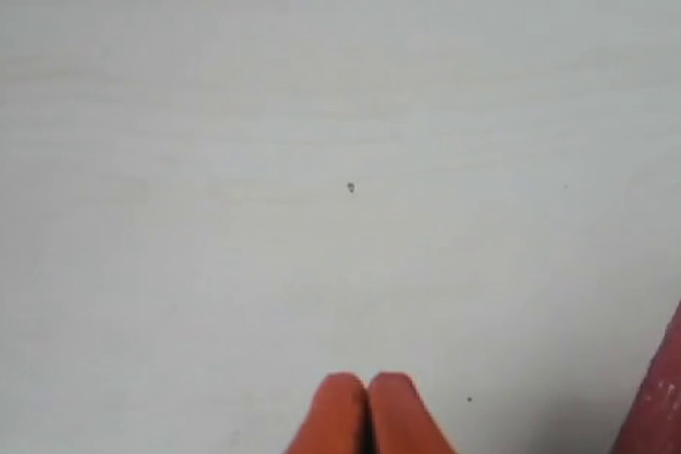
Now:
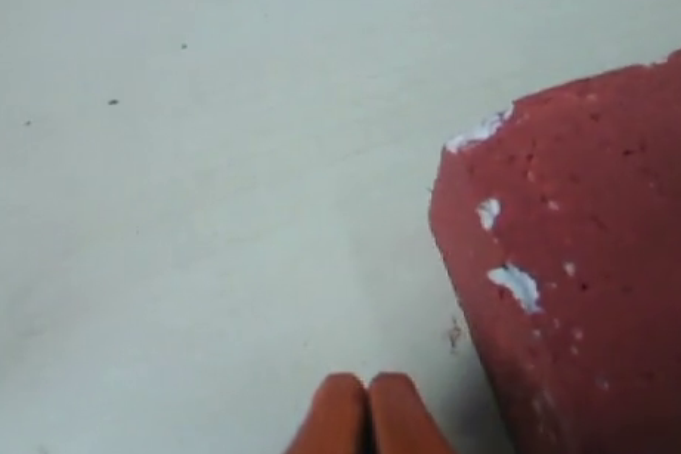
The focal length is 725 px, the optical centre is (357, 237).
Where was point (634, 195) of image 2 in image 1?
out of view
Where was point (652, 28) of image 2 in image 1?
out of view
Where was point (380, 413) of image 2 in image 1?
on the gripper
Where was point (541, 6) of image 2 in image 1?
out of view
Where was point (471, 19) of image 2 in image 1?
out of view
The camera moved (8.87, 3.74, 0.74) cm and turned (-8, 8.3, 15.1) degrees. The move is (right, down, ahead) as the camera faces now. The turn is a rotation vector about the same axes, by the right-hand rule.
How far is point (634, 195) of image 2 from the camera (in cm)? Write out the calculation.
Same point in image 1: out of view, so can't triangulate
Estimated depth ~ 12.9 cm
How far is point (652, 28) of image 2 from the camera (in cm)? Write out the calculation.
Same point in image 1: out of view, so can't triangulate
Estimated depth ~ 19.7 cm
